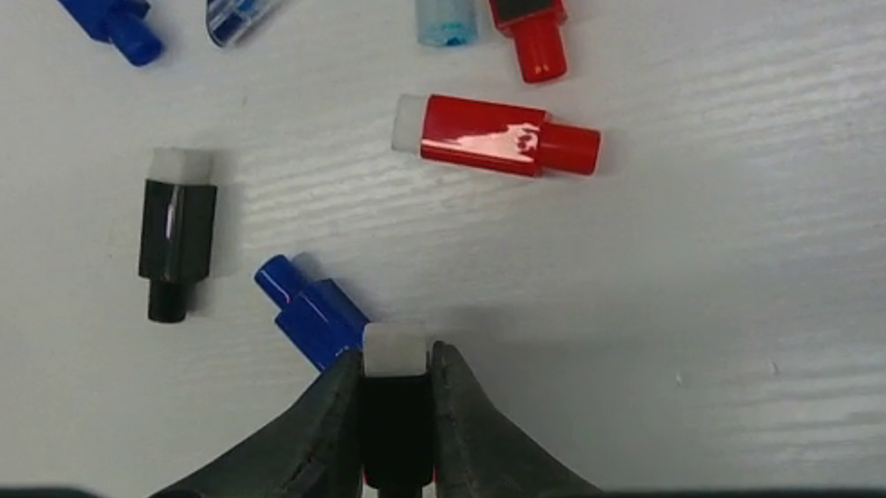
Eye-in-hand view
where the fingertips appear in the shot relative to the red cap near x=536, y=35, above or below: below
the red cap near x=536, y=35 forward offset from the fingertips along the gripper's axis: 4.0 cm
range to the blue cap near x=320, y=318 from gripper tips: 2.0 cm
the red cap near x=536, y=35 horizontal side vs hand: right
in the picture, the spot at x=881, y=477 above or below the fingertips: below
